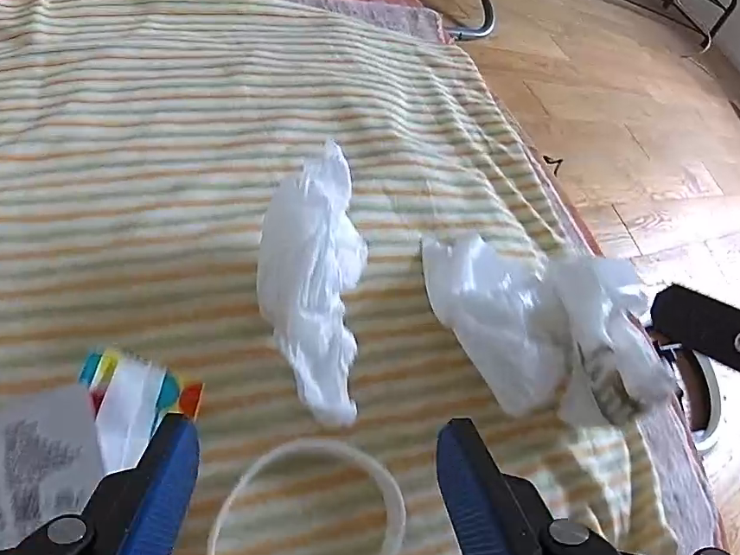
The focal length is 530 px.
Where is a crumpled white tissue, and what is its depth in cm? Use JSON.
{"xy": [313, 283], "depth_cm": 17.2}
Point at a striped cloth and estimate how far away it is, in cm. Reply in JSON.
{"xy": [52, 161], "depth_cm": 21.0}
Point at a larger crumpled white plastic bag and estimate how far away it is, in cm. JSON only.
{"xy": [537, 334], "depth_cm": 19.6}
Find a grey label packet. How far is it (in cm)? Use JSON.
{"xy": [0, 472], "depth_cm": 13.7}
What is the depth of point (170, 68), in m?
0.261
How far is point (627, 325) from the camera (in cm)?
19.1
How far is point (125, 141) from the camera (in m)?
0.228
